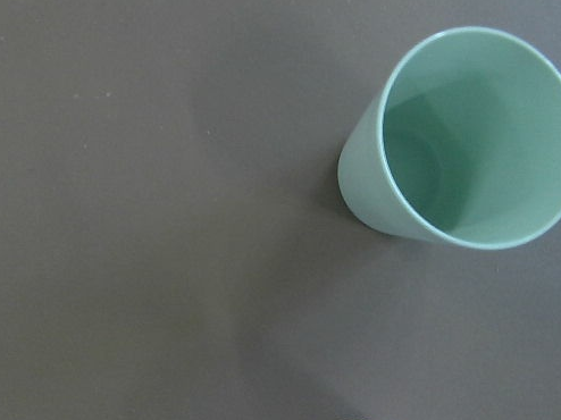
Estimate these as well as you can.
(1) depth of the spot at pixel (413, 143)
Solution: approximately 0.257 meters
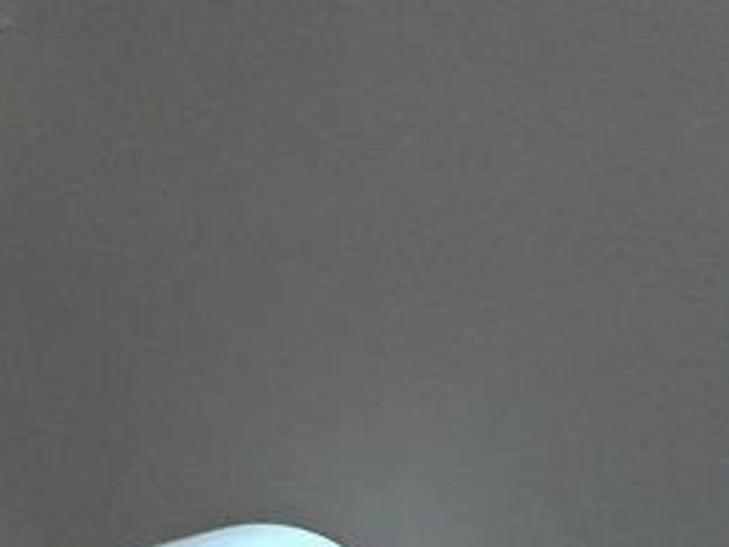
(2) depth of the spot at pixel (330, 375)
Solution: approximately 0.247 meters
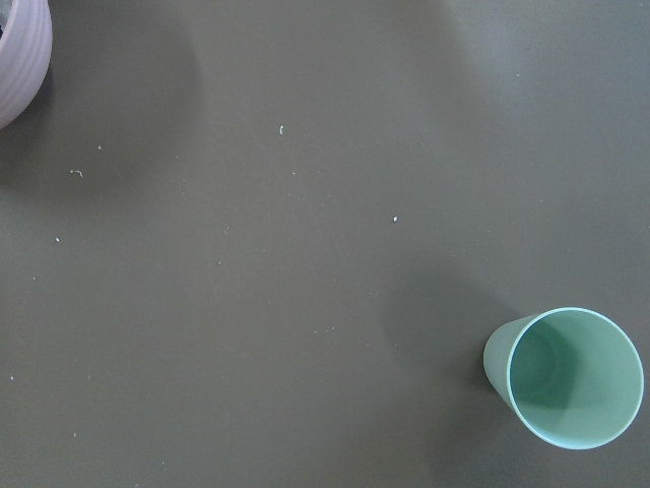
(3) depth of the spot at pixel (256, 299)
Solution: approximately 0.358 meters
